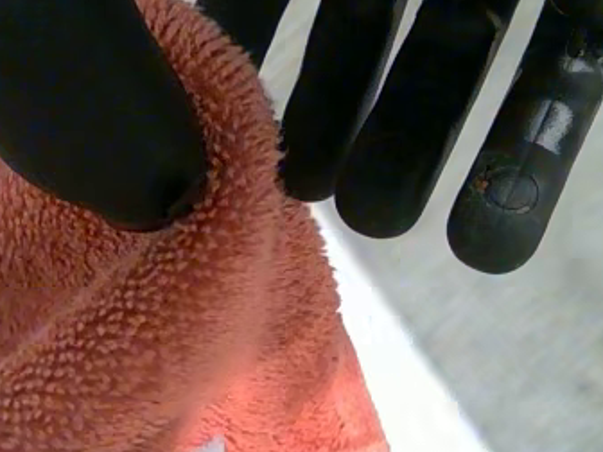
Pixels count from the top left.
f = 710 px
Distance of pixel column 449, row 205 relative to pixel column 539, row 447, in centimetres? 22.7 cm
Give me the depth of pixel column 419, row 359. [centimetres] 64.1 cm
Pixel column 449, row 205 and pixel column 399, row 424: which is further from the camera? Pixel column 449, row 205
